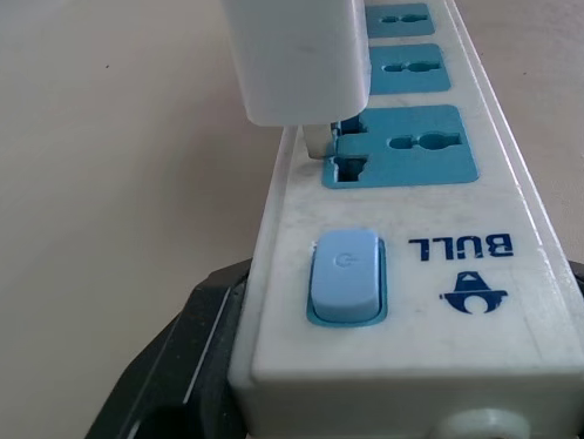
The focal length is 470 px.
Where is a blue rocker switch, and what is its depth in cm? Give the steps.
Location: (346, 275)
Opposite edges: (311, 276), (381, 276)
Span in the image = 381 − 311 = 70 px
Physical span ≈ 1.1 cm
Distance from the camera = focal length × physical span / span in the image = 470 × 1.1 / 70 = 7.4 cm
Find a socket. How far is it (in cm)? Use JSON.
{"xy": [402, 144], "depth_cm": 11.0}
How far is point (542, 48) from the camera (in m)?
0.20
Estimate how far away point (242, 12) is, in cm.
7.1
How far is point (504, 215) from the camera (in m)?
0.09
